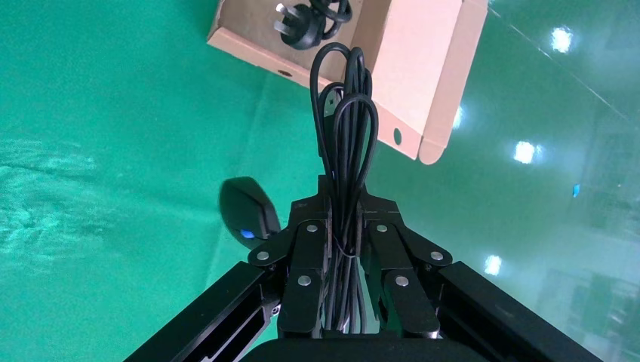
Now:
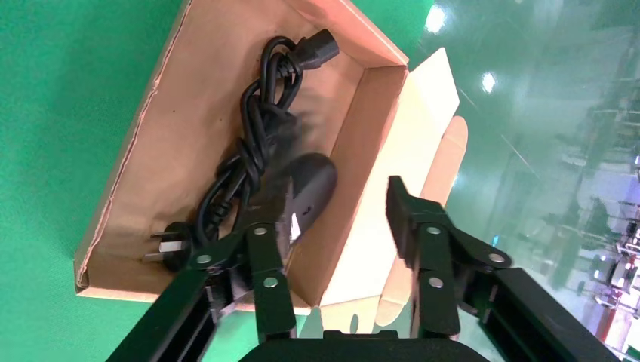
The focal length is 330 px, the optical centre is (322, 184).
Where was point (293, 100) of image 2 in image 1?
out of view
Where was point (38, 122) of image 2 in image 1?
out of view
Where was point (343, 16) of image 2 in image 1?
out of view
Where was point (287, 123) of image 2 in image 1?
out of view
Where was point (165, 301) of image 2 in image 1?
on the gripper
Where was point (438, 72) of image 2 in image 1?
out of view
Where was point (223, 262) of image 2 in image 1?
on the gripper
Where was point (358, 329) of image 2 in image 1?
[402, 149]
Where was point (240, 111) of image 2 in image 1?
out of view
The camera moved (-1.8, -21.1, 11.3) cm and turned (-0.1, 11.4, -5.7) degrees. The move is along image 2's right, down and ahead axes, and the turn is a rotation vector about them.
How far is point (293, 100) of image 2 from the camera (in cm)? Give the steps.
Match in image 1: out of view, so can't triangulate
Estimated depth ≈ 28.2 cm
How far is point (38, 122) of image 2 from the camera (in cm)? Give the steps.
Match in image 1: out of view, so can't triangulate
Estimated depth ≈ 18.4 cm
